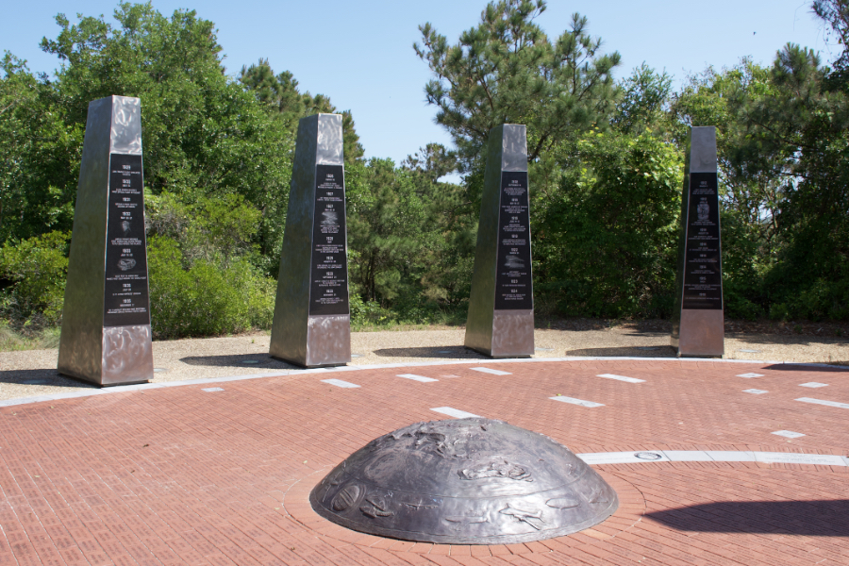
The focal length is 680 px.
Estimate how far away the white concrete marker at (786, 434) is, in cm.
675.8
